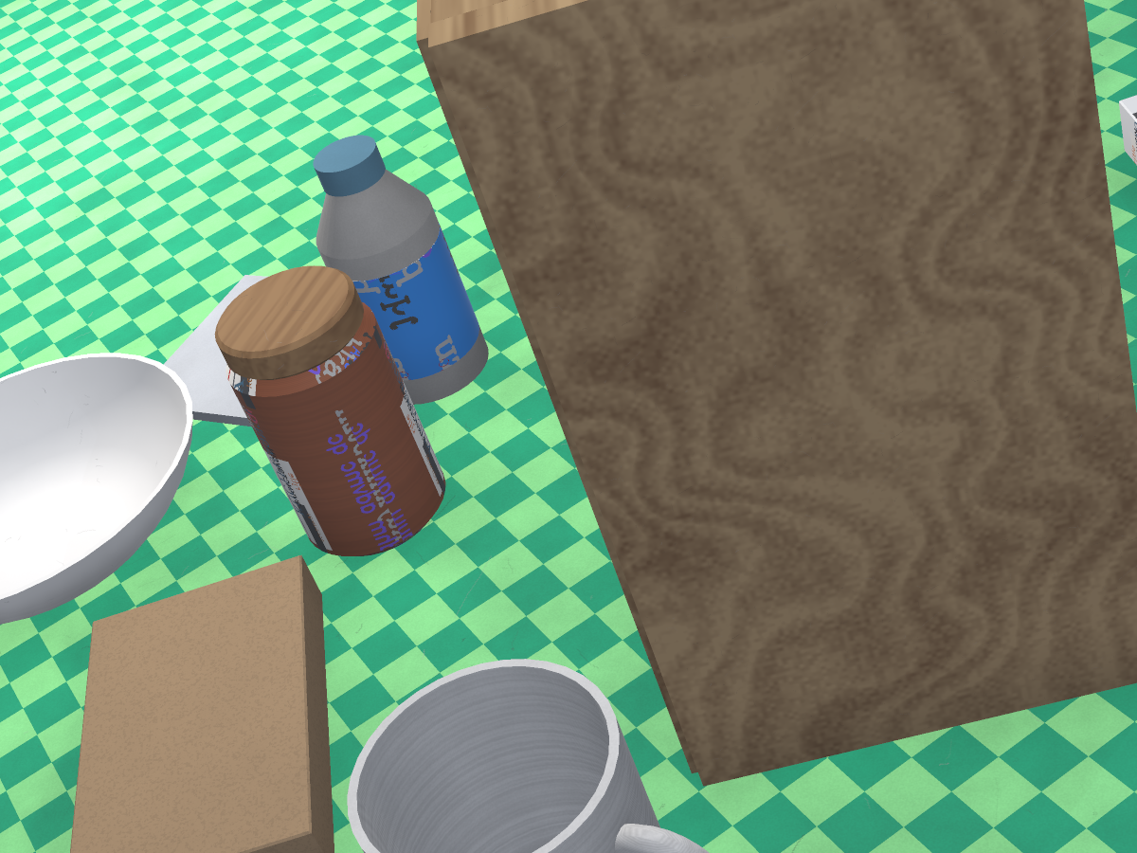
Input: closer to camera: the bottle at x=399, y=268 or point x=1131, y=584?
Output: Point x=1131, y=584
Input: Out of point x=792, y=414 and the jar at x=331, y=410, which one is the farther away?
Output: The jar at x=331, y=410
Input: Give me the depth of point x=998, y=388.
Output: 56.0 centimetres
